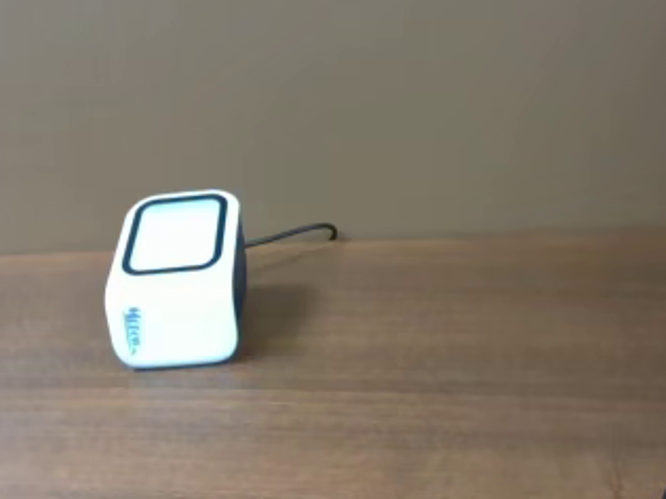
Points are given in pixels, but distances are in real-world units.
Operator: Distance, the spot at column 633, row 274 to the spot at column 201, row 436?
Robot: 13.5 inches.
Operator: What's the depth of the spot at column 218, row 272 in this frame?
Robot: 18.2 inches.
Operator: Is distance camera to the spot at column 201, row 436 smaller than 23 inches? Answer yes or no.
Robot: Yes.
